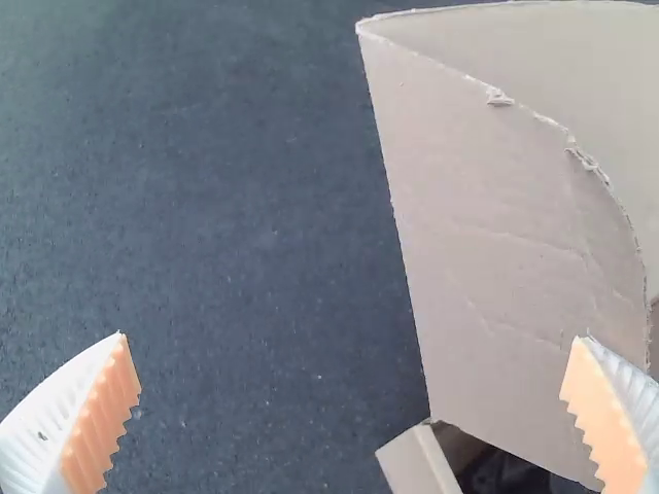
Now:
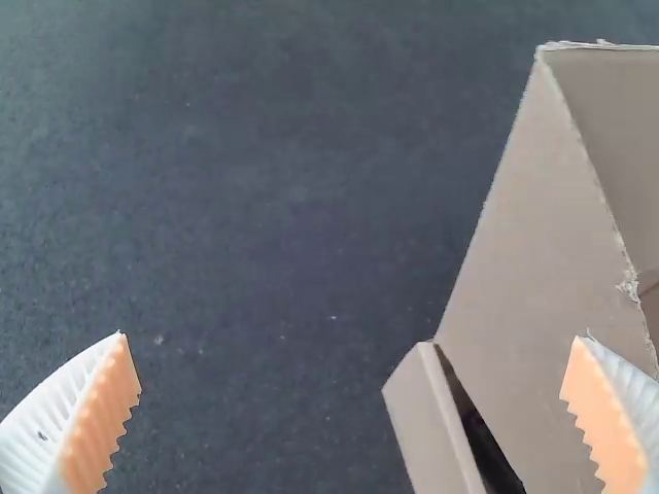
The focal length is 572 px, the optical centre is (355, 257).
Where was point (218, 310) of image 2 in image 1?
[197, 378]
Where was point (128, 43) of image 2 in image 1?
[75, 77]
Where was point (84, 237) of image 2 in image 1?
[47, 304]
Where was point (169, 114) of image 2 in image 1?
[123, 157]
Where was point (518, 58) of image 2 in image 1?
hidden
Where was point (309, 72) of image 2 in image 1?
[271, 96]
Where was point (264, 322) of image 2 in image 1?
[246, 388]
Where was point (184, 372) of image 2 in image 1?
[169, 447]
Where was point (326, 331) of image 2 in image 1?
[314, 392]
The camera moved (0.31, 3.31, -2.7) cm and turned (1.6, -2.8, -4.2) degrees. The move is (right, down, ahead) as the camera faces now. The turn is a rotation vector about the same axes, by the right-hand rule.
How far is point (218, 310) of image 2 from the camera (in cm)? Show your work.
Same point in image 1: (197, 378)
Lens distortion: too large to triangulate
Depth by eye ≈ 29.4 cm
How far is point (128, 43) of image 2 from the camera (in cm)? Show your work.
Same point in image 1: (75, 77)
Lens distortion: too large to triangulate
Depth by eye ≈ 37.3 cm
